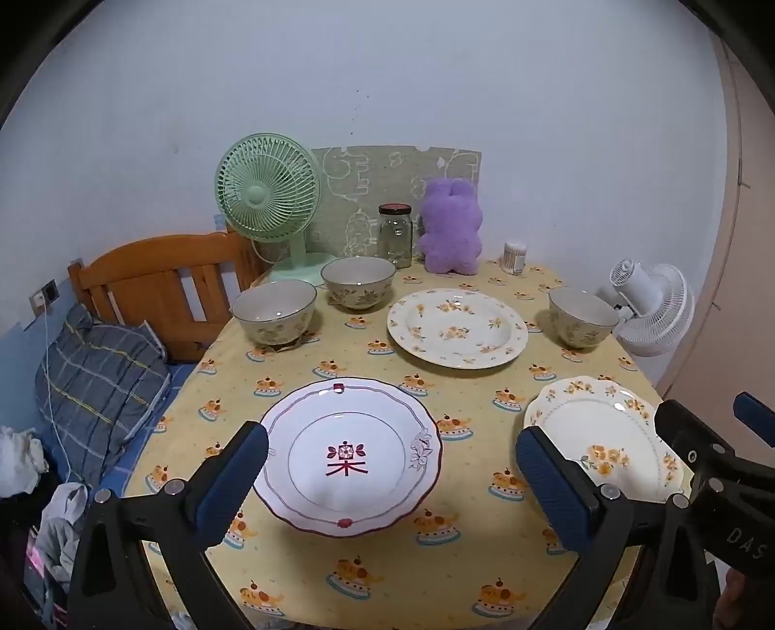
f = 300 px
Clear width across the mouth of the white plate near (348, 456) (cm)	16.0
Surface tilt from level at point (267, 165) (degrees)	84
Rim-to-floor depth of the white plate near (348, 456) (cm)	2.7
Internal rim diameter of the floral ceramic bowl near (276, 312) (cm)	11.6
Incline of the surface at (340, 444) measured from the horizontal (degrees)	2
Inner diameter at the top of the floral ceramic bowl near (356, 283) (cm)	11.4
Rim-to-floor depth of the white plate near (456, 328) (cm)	2.8
